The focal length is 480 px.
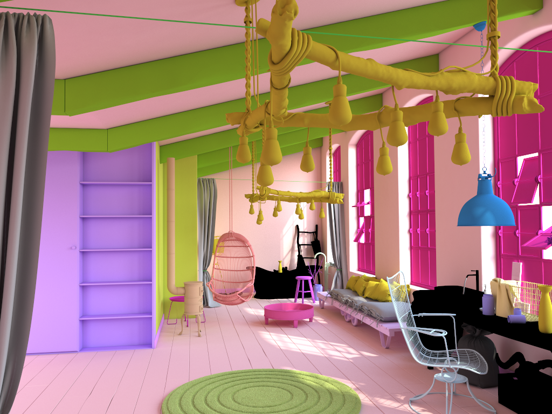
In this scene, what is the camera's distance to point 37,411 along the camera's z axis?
4.44m

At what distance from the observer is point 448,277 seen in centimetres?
650

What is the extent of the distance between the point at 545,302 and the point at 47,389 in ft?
16.1

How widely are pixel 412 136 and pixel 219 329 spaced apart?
180 inches

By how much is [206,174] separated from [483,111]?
1007cm

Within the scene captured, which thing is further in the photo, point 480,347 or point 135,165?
point 135,165

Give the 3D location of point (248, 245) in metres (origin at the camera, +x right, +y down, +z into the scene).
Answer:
(-0.50, 0.61, 8.78)

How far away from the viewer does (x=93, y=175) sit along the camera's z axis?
271 inches

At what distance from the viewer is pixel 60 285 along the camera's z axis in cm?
651

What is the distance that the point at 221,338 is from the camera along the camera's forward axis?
7.30m

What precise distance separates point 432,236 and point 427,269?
0.54m

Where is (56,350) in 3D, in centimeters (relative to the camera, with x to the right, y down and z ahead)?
(-298, 187, 648)

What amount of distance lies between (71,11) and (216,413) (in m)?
3.37

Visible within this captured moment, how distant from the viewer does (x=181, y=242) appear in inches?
354

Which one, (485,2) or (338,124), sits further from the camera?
(485,2)

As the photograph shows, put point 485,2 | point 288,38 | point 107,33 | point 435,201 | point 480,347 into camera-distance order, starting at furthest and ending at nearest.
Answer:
point 435,201
point 480,347
point 485,2
point 107,33
point 288,38

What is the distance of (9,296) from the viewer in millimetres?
2190

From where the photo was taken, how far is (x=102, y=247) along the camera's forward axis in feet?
22.5

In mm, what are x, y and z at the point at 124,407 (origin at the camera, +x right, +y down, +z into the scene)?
(-1437, 1850, 4528)

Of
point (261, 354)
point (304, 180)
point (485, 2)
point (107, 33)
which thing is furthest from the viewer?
point (304, 180)

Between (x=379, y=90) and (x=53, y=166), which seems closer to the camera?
(x=53, y=166)

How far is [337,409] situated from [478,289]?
2207 mm

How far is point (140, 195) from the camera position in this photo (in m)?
6.98
